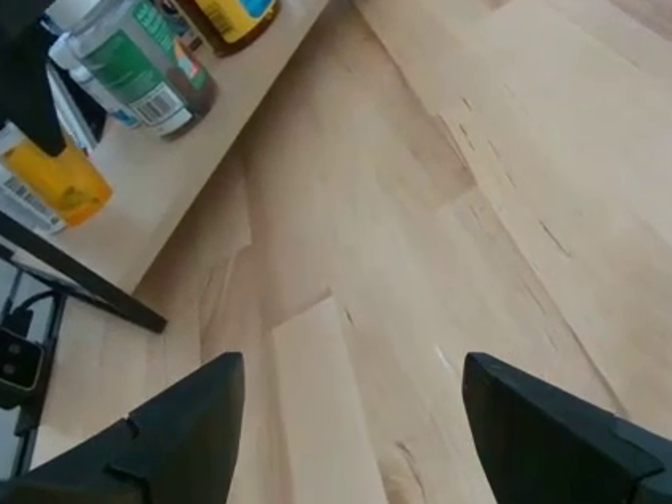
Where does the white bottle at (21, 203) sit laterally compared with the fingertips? Left by 0.23 m.
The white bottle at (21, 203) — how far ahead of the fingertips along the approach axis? 0.29 m.
